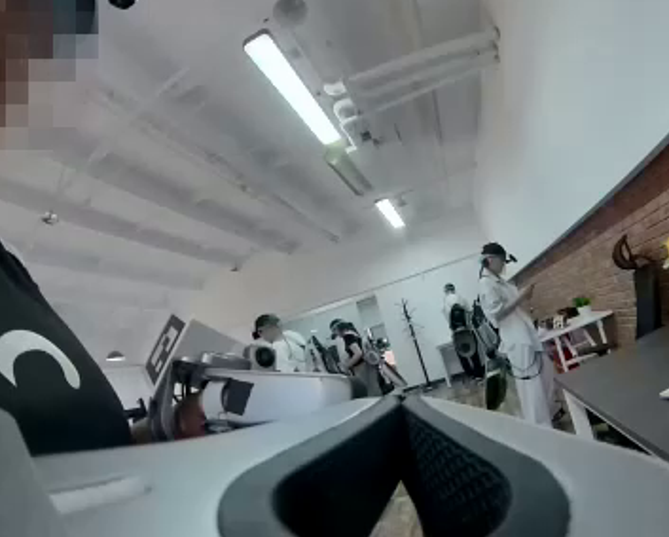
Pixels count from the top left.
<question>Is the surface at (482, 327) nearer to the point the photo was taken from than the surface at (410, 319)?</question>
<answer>yes</answer>
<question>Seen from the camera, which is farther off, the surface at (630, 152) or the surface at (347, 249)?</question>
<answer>the surface at (347, 249)</answer>
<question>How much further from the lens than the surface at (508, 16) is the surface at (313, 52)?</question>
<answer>approximately 2.6 feet</answer>
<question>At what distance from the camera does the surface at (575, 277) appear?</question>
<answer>approximately 6.3 feet</answer>
